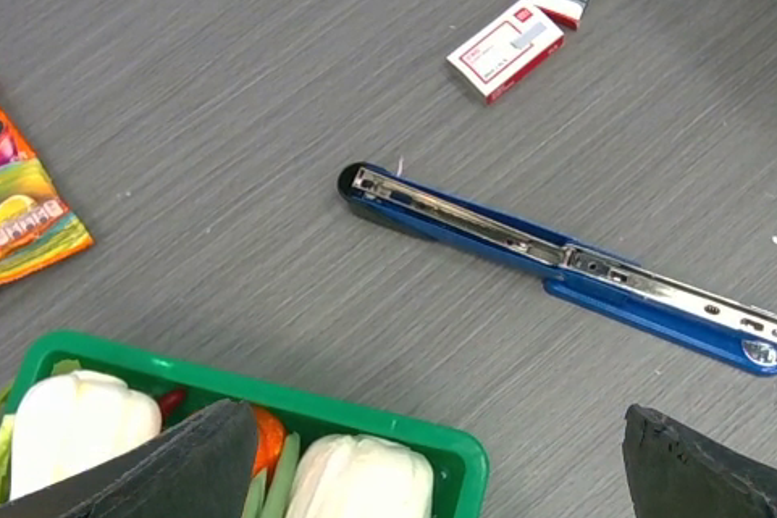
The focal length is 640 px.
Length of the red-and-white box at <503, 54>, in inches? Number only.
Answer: 2.7
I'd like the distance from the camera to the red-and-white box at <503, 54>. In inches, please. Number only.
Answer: 16.0
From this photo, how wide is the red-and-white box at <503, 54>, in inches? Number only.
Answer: 1.7
